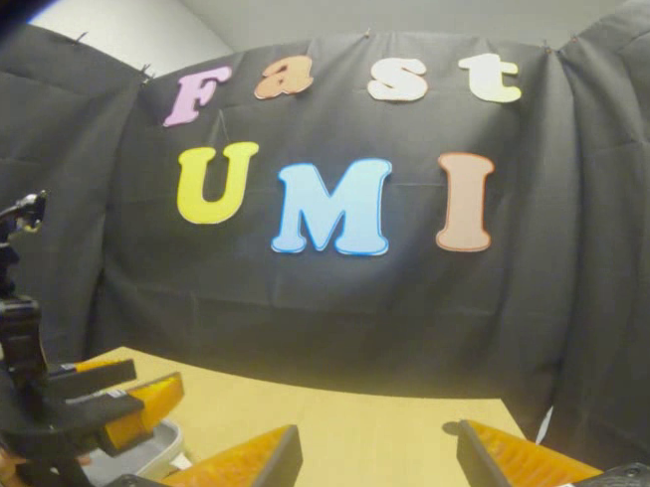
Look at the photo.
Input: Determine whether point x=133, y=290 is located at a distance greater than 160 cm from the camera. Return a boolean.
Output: false
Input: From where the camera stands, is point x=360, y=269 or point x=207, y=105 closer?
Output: Closer: point x=360, y=269
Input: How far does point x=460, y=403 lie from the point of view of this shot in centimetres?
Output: The camera is 59.2 cm from point x=460, y=403.
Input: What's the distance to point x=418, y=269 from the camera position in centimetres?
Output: Depth: 80.1 cm.
